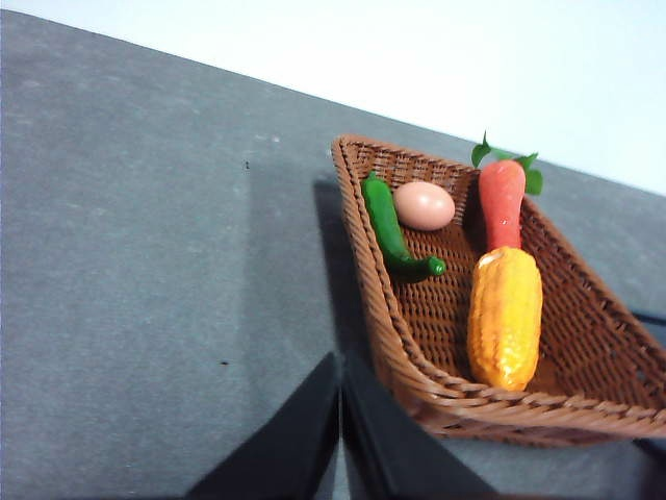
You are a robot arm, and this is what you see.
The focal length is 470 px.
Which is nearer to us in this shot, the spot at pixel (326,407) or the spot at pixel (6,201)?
spot at pixel (326,407)

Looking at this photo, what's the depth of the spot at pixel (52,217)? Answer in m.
0.316

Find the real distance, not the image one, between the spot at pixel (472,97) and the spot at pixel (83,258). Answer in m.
0.657

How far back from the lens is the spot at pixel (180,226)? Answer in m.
0.351

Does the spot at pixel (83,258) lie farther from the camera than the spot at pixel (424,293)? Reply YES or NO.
NO

